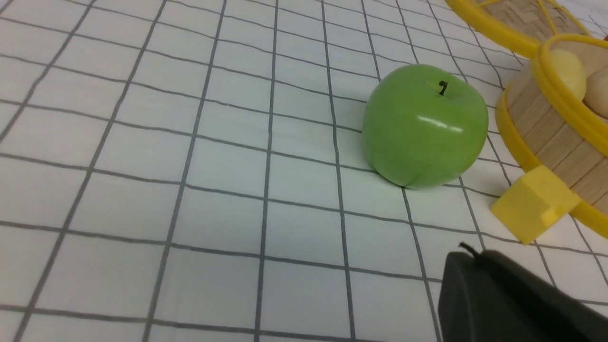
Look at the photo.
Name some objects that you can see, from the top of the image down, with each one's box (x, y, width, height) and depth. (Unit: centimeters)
- wooden basket: [446, 0, 144, 58]; 50.5 cm
- wooden basket: [496, 35, 112, 203]; 33.8 cm
- green apple: [362, 64, 126, 124]; 24.7 cm
- yellow cube: [491, 166, 90, 79]; 27.4 cm

